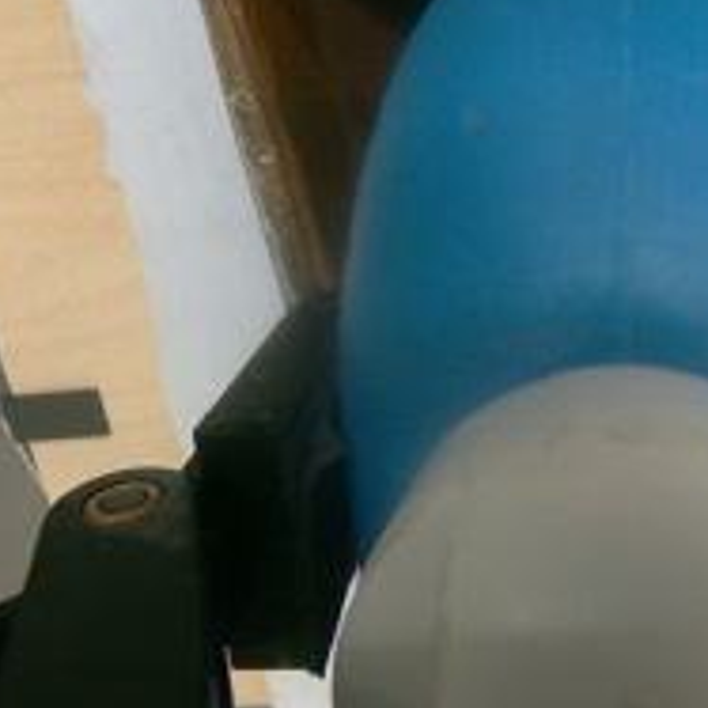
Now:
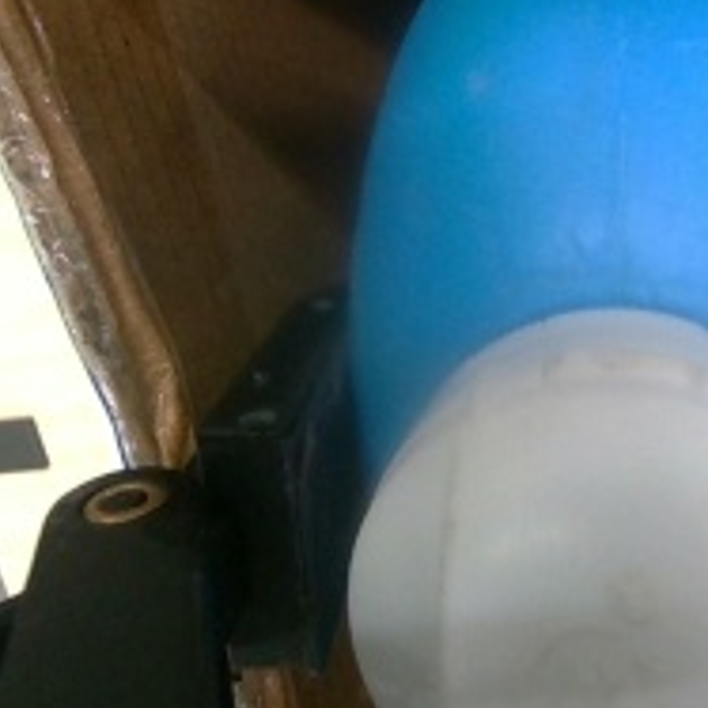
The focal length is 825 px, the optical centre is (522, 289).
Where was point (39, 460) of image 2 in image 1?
[101, 427]
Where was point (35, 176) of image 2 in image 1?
[254, 164]
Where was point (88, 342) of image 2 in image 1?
[280, 285]
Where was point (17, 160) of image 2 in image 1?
[243, 153]
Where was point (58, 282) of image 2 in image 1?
[263, 240]
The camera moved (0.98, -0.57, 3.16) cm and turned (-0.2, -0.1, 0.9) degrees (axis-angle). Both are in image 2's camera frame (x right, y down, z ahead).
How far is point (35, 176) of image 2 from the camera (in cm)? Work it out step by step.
Match in image 1: (254, 164)
Lens distortion: small
Corrected for the turn = (254, 164) rotated by (0.2, 0.1, -0.9) degrees = (253, 165)
Parallax in x = 253 - 35 = 218 px
Pixels from centre = 253 - 522 = -269 px
Depth = (focal length * move right - pixels from centre * move ahead) / parallax = (825 * 0.98 - (-269) * 3.16) / 218 = (808.5 - (-850.04)) / 218 = 1658.54 / 218 = 7.6 cm
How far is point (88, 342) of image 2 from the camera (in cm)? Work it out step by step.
Match in image 1: (280, 285)
Lens distortion: small
Corrected for the turn = (280, 285) rotated by (0.2, 0.1, -0.9) degrees = (282, 286)
Parallax in x = 282 - 88 = 194 px
Pixels from centre = 282 - 522 = -240 px
Depth = (focal length * move right - pixels from centre * move ahead) / parallax = (825 * 0.98 - (-240) * 3.16) / 194 = (808.5 - (-758.4)) / 194 = 1566.9 / 194 = 8.1 cm
